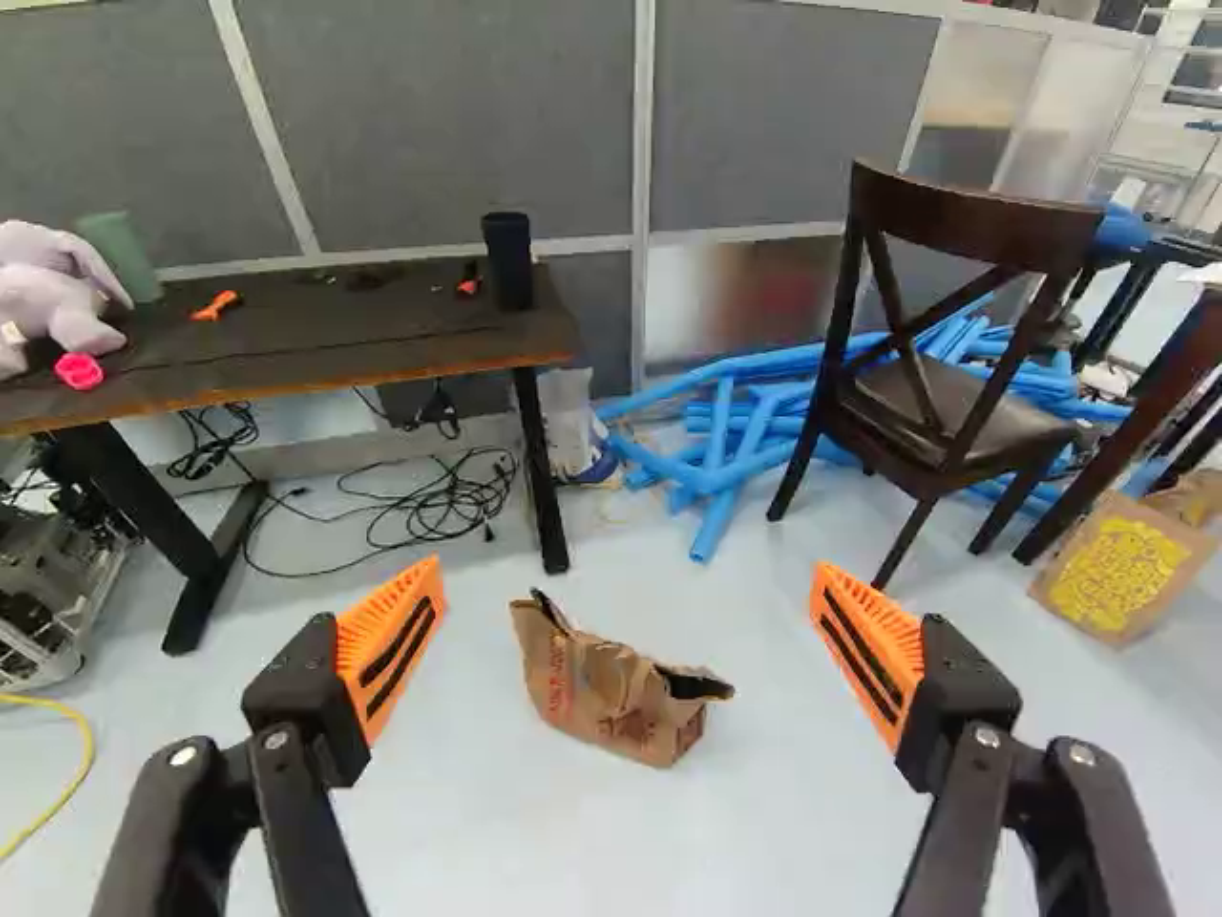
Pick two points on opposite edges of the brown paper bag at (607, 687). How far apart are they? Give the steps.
Physical size ~ 37.2 cm
Endpoints: (522, 648), (702, 732)
Apparent size = sqrt((702 - 522)**2 + (732 - 648)**2) = 199 px
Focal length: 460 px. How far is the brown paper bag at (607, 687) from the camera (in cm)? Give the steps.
Distance = focal length * physical size / apparent size = 460 * 37.2 / 199 = 86.0 cm
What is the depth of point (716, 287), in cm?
150.1
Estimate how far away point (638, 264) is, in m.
1.39
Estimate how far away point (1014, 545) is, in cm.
129.8
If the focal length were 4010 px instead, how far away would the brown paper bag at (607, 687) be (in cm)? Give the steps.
Distance = focal length * physical size / apparent size = 4010 * 37.2 / 199 = 749.6 cm
